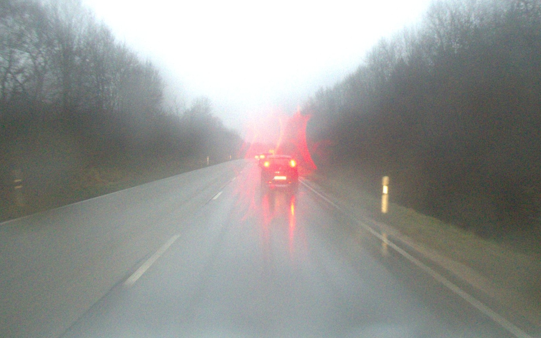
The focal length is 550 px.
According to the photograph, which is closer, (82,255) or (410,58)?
(82,255)

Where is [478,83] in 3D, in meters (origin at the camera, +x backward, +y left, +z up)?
(-22.57, -8.53, 3.35)

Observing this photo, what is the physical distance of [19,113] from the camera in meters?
25.6

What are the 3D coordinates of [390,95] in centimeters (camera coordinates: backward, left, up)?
(-3006, -656, 384)

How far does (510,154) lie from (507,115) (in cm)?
169

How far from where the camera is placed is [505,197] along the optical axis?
18.1 m

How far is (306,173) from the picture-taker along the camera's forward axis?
23581 millimetres

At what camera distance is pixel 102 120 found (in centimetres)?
3681

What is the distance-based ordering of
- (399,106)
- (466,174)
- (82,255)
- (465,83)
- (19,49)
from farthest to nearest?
(399,106)
(19,49)
(465,83)
(466,174)
(82,255)

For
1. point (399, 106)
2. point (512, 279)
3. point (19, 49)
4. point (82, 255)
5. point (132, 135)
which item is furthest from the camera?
point (132, 135)

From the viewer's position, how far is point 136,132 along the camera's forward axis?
45.3 metres

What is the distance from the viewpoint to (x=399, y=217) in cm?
1336

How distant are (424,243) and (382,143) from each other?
2151 centimetres

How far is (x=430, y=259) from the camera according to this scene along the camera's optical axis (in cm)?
868

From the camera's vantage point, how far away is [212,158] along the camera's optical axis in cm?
6453

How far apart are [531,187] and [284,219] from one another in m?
10.3

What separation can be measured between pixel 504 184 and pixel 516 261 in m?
9.94

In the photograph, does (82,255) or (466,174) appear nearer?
(82,255)

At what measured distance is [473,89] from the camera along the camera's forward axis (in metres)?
22.6

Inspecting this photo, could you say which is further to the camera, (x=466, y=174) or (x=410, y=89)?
(x=410, y=89)

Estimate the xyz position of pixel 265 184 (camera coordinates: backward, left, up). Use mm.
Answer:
(-23499, 201, -607)

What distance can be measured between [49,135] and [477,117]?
19.9m

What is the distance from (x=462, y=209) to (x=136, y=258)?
16.2 meters
